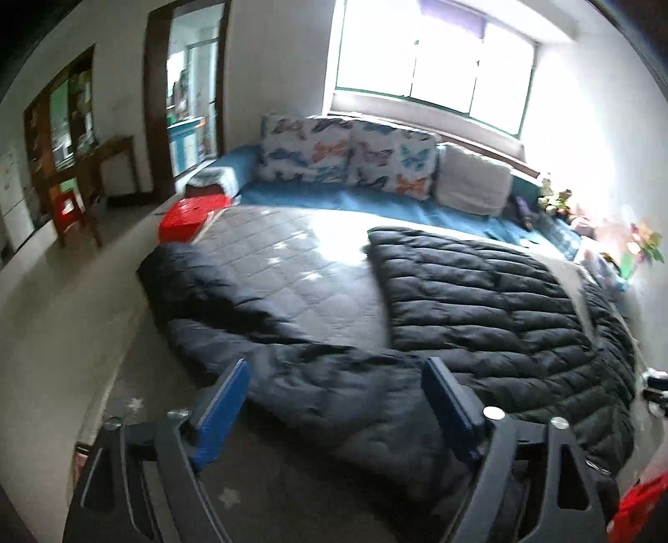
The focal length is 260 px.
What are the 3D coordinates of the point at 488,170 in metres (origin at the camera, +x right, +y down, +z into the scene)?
(1.093, -0.793, 1.378)

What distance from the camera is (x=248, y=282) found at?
425mm

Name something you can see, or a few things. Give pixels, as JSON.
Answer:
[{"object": "large black quilted puffer jacket", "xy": [480, 301]}, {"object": "pillows", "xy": [343, 153]}]

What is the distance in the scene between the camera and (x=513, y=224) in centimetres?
144.2

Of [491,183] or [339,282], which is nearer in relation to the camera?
[339,282]

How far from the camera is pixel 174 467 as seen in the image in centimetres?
4.5

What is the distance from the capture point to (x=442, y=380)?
91mm

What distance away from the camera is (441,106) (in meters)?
1.771

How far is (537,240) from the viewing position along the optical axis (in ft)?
4.317

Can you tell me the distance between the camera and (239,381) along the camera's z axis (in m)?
0.101

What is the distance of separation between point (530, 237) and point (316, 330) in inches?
68.90

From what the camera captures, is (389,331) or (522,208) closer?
(389,331)

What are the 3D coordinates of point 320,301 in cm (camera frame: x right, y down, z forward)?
(-1.1, 2.2, 40.7)

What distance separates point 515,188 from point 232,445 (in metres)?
2.087

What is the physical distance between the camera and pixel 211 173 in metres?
1.214

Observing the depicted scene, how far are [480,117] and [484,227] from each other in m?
1.390

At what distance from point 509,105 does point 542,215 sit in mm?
1292

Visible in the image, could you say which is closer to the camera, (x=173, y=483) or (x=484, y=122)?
(x=173, y=483)
